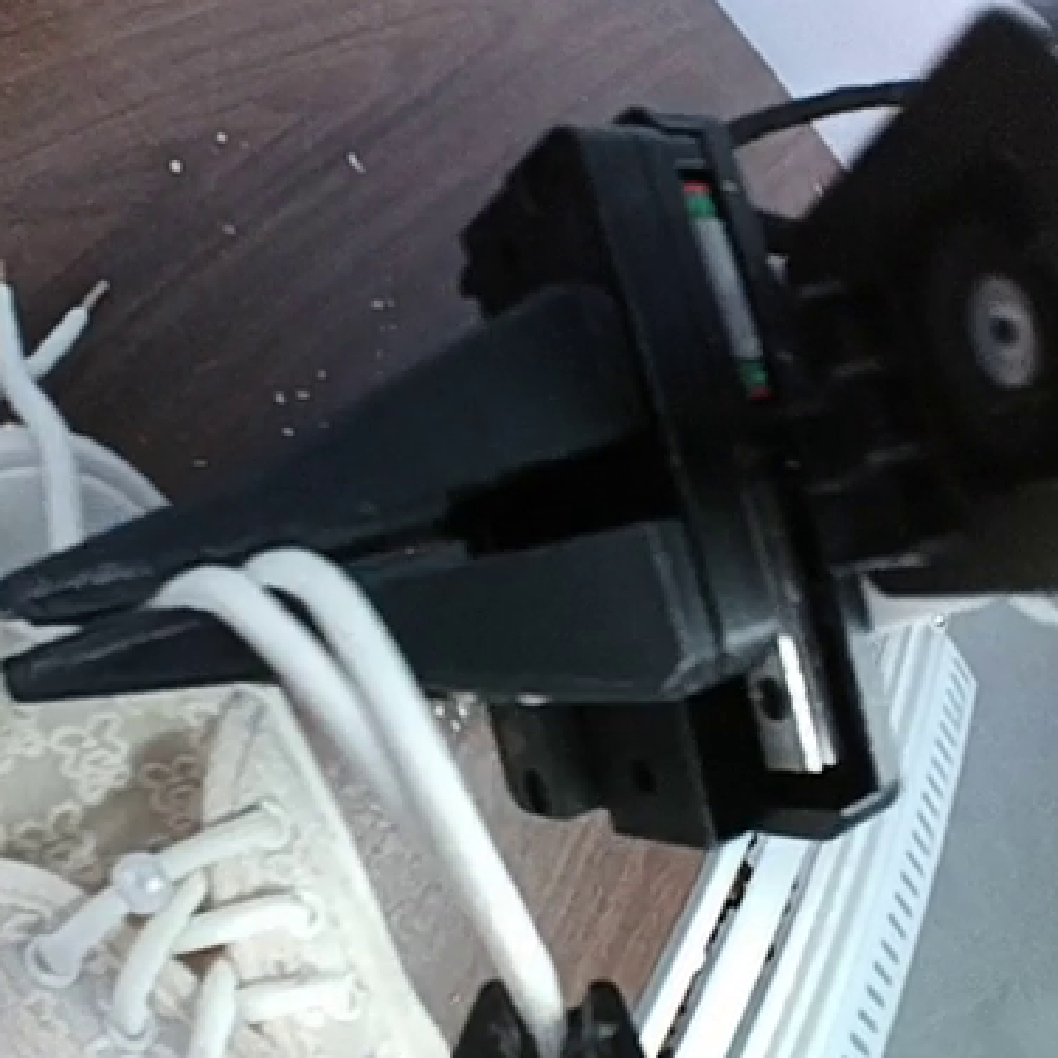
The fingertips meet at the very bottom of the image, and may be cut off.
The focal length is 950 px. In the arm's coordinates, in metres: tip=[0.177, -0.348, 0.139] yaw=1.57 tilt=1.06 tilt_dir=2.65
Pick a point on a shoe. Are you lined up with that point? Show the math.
Shoe: pixel (105, 915)
Going straight down, the gripper lands at: (550, 1025)
Offset right in the image ≈ -0.029 m
Offset up in the image ≈ 0.010 m
Image right, in the arm's axes = (cos(yaw), sin(yaw)) = (cos(1.57), sin(1.57)) = (0.001, 1.000)
Image up, in the arm's axes = (-sin(yaw), cos(yaw)) = (-1.000, 0.001)
Move = offset right × image right + offset up × image up = -0.029 × (0.001, 1.000) + 0.010 × (-1.000, 0.001) = (-0.010, -0.029) m
Target = tip + move = (0.177, -0.348) + (-0.010, -0.029) = (0.167, -0.377) m
Length of the move = √((-0.010)² + (-0.029)²) = 0.031 m
Lined up (within 0.02 m)? 0.031 ≥ 0.02, so no
